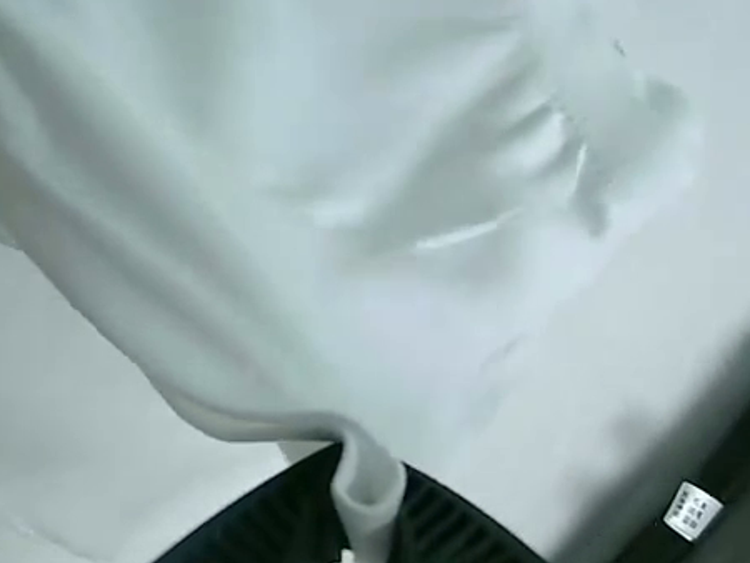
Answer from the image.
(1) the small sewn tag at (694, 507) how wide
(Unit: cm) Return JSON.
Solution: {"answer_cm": 1.3}
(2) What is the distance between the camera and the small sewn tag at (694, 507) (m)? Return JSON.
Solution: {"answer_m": 0.225}
